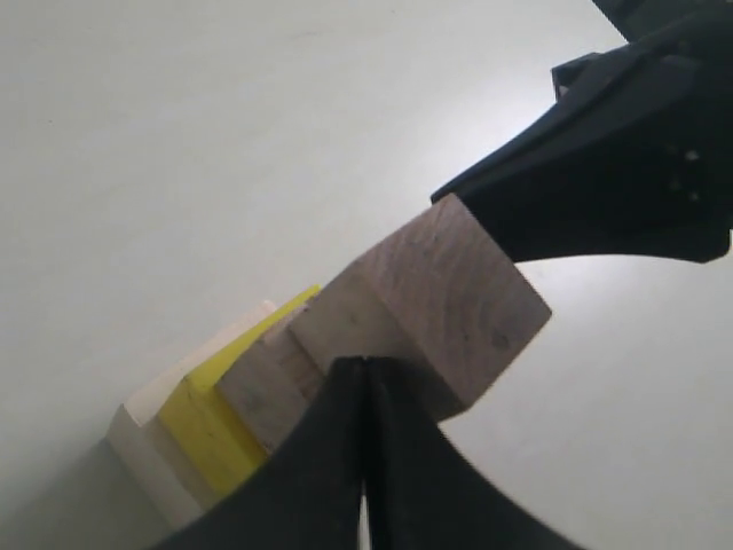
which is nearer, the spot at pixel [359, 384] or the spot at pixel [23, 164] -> Comparing the spot at pixel [359, 384] and the spot at pixel [23, 164], the smaller distance from the camera belongs to the spot at pixel [359, 384].
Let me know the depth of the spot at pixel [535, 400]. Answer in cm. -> The spot at pixel [535, 400] is at a depth of 41.8 centimetres.
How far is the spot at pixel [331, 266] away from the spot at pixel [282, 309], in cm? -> Taking depth into account, the spot at pixel [331, 266] and the spot at pixel [282, 309] are 18.7 centimetres apart.
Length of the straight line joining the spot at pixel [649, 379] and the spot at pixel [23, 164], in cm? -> Taking depth into account, the spot at pixel [649, 379] and the spot at pixel [23, 164] are 49.2 centimetres apart.
